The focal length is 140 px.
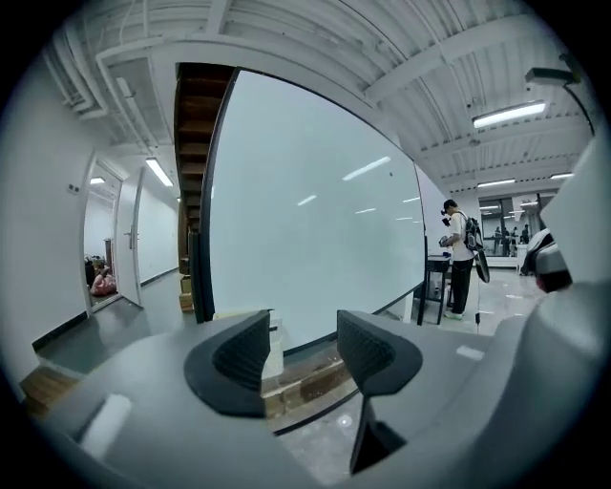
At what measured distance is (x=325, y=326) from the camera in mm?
395

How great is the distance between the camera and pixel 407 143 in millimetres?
1893

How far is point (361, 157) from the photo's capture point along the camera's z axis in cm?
51.1

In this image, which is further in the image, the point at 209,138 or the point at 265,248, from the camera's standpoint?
the point at 209,138

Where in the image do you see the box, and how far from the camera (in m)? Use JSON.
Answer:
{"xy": [274, 347], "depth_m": 0.213}

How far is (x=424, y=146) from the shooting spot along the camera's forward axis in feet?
6.63

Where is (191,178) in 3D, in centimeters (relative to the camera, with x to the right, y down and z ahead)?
(-164.0, -91.9, 165.7)

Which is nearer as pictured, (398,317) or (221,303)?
(221,303)

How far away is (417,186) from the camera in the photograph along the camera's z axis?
825 mm

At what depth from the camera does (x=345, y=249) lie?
44.0cm

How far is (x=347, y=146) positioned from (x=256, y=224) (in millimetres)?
453

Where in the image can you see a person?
(460,259)

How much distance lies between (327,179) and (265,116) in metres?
0.26

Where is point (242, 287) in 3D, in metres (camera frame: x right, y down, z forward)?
(-0.136, 0.101, 0.292)

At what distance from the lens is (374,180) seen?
544 millimetres

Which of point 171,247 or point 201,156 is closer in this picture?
point 201,156

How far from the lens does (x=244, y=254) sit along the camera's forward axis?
0.30 metres

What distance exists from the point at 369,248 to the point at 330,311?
0.26 metres

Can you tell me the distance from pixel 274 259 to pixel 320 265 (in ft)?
0.43
